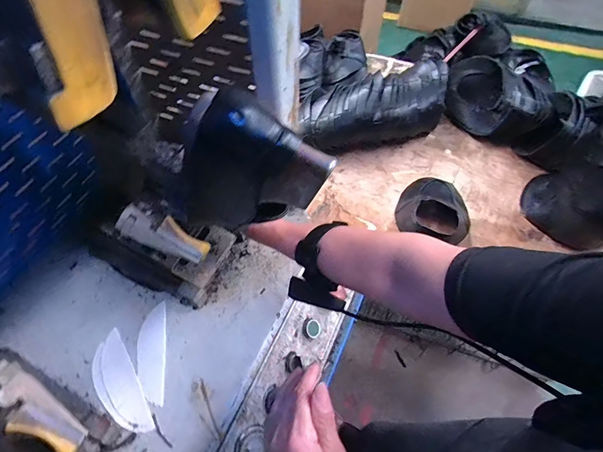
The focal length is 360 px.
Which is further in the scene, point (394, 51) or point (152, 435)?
point (394, 51)

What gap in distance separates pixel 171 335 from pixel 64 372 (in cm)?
16.4

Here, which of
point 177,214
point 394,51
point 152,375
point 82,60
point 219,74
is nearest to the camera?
point 82,60

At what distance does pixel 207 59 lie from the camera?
56.1 centimetres

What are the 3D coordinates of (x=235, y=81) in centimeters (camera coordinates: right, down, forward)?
(-10.7, -23.3, 57.1)

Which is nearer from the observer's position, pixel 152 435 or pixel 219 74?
pixel 152 435

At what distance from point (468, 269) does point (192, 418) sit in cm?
40.8

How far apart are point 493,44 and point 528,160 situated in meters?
0.889

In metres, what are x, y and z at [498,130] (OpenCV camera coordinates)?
(0.553, -0.270, 1.079)

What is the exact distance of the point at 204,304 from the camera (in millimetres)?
566

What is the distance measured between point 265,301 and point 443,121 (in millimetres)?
837

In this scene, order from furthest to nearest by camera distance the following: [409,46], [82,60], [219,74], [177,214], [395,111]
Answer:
1. [409,46]
2. [395,111]
3. [219,74]
4. [177,214]
5. [82,60]

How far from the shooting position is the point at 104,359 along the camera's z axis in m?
0.518

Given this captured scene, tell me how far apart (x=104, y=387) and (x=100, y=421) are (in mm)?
51

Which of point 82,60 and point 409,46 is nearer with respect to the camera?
point 82,60

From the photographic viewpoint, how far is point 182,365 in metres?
0.521

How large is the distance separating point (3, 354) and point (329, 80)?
3.656ft

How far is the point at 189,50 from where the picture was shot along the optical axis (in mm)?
562

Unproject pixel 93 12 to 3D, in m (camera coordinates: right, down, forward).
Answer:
(-0.140, -0.144, 0.230)

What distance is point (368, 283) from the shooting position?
0.381 metres

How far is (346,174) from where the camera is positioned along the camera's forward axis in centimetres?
99.3

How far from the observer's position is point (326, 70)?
4.109 feet

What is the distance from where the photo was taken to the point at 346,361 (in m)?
1.330
